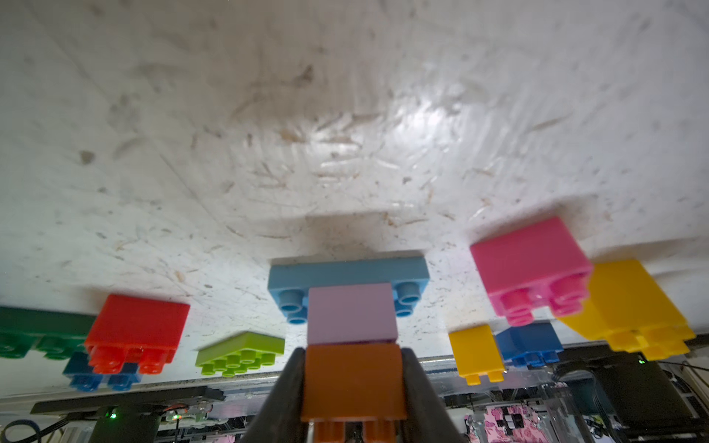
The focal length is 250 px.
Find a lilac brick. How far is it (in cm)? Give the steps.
Position in the image: (352, 315)
Endpoints: (308, 316), (394, 311)
Apparent size = √((394 - 308)² + (316 - 311)²) = 86 px
True size ≈ 3.0 cm
Distance = focal length · true size / apparent size = 250 · 3.0 / 86 = 8.7 cm
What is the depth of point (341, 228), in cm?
8.3
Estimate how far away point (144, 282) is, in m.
0.101
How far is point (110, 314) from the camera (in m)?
0.103
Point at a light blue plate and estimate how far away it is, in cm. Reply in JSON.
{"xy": [348, 270], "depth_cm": 9.6}
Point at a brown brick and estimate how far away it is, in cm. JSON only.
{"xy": [352, 380], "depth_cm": 7.4}
